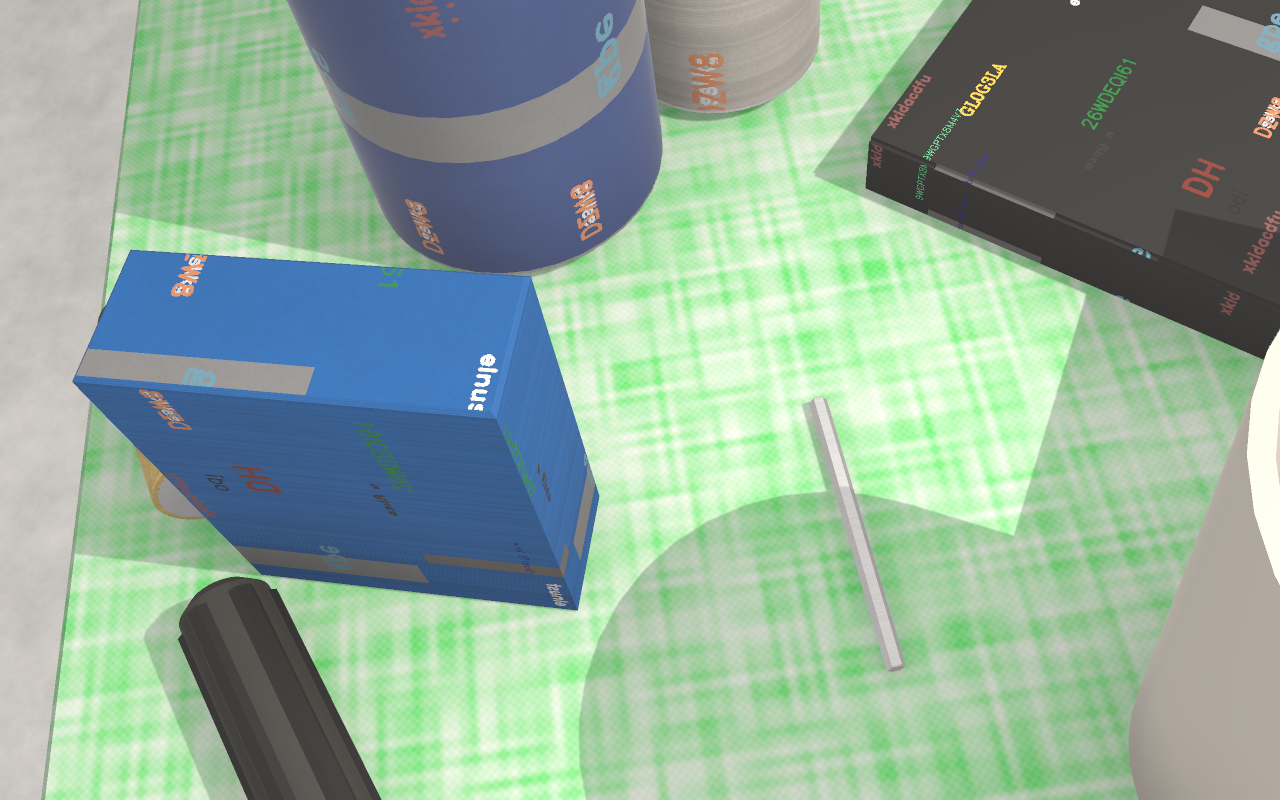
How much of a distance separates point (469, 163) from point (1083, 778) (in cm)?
17.2

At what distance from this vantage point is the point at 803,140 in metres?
0.312

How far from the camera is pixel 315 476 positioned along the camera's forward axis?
214 mm

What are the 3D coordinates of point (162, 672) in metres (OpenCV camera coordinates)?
(-0.100, 0.057, 0.258)

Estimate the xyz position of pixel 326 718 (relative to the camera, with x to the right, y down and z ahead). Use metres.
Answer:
(-0.060, 0.061, 0.234)

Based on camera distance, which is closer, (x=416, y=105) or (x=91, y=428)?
(x=416, y=105)

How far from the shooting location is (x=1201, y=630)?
16.2cm

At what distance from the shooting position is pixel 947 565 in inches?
9.89

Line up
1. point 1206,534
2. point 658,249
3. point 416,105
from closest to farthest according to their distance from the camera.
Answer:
point 1206,534, point 416,105, point 658,249

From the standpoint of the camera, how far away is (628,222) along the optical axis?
0.299 meters

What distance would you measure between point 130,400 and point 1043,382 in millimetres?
185

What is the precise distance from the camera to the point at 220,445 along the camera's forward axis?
0.209 meters

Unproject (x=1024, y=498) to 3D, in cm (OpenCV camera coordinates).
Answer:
(8.0, 2.1, 25.7)

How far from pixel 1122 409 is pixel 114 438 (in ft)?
0.750

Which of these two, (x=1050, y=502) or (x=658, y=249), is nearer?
(x=1050, y=502)

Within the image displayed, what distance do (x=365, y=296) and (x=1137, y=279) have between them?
0.559 ft

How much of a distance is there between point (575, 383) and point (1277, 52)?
181mm

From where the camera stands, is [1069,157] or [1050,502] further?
[1069,157]

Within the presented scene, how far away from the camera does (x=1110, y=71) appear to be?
0.289m

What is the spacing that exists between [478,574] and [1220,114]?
0.640ft

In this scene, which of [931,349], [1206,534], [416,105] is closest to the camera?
[1206,534]

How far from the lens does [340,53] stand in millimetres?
242

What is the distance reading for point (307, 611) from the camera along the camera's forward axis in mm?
261
